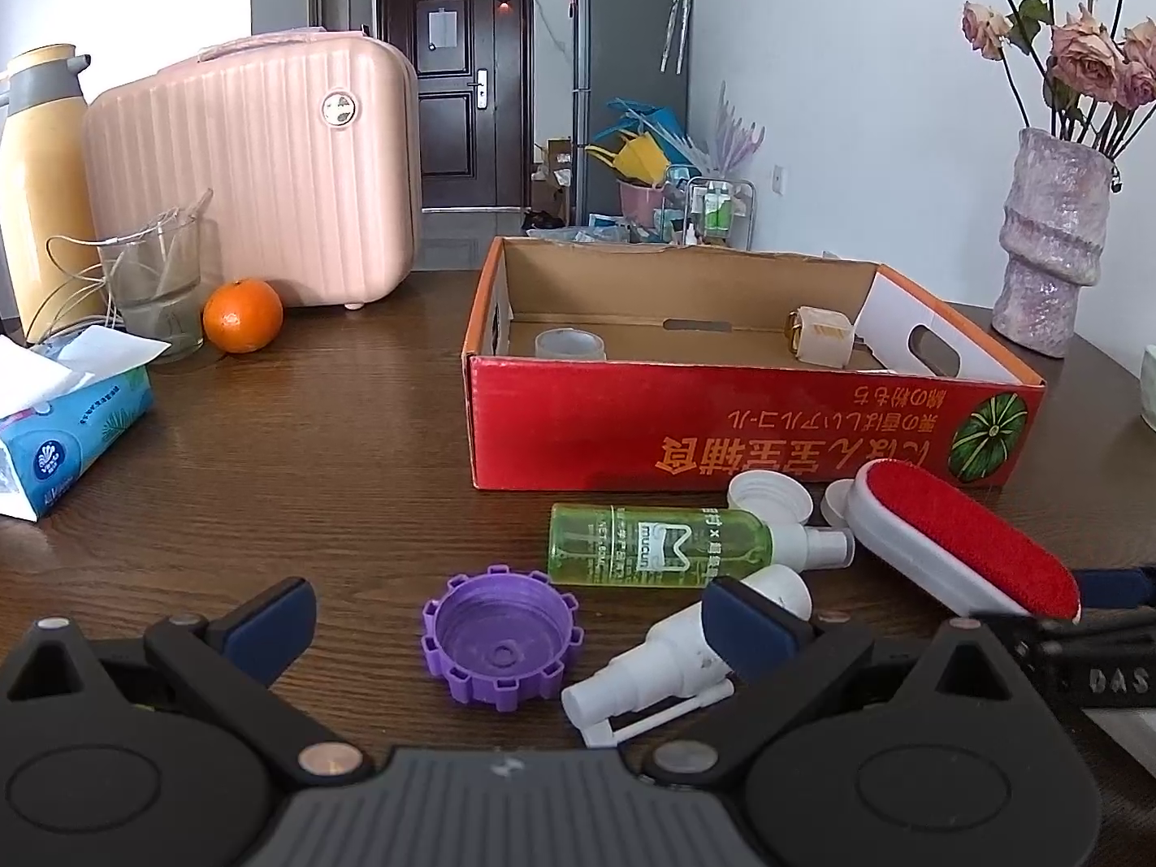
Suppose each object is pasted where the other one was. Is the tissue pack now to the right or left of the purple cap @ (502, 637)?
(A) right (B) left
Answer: A
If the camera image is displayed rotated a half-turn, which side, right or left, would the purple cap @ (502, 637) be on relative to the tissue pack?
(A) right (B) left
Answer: B
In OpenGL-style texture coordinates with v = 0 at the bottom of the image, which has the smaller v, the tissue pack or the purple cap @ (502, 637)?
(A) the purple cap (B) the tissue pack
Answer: A
